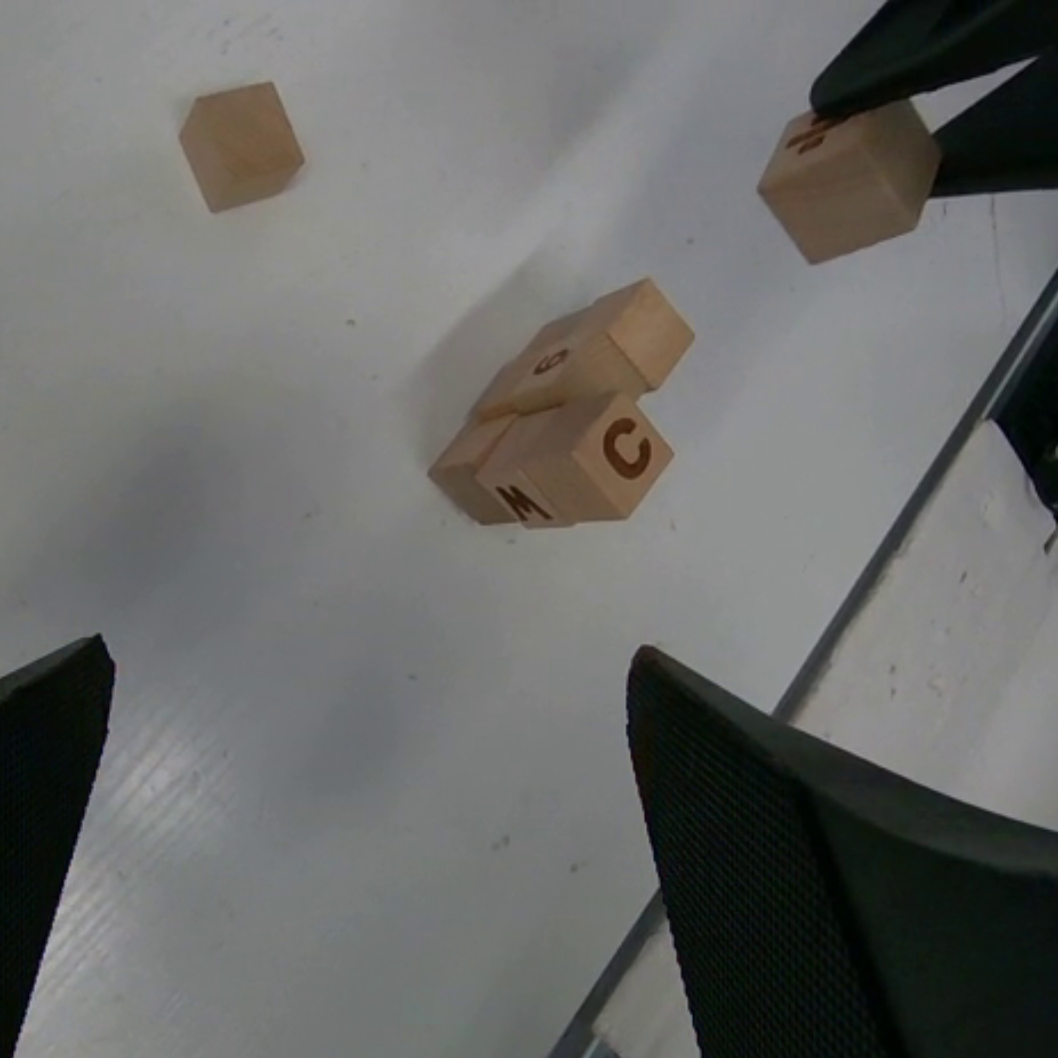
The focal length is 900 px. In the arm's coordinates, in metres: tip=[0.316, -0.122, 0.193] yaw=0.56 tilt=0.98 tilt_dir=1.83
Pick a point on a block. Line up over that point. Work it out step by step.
Block: pixel (236, 135)
Going straight down, the gripper lands at: (174, 620)
Gap right in the image ≈ 0.013 m
Gap up in the image ≈ 0.165 m
Image right, in the arm's axes = (cos(yaw), sin(yaw)) = (cos(0.56), sin(0.56)) = (0.847, 0.531)
Image up, in the arm's axes = (-sin(yaw), cos(yaw)) = (-0.531, 0.847)
Move = gap right × image right + gap up × image up = 0.013 × (0.847, 0.531) + 0.165 × (-0.531, 0.847) = (-0.077, 0.147) m
Goal = tip + move = (0.316, -0.122) + (-0.077, 0.147) = (0.239, 0.025) m
Distance to move = √((-0.077)² + 0.147²) = 0.166 m
Already lined up (within 0.02 m)? 0.166 ≥ 0.02, so no
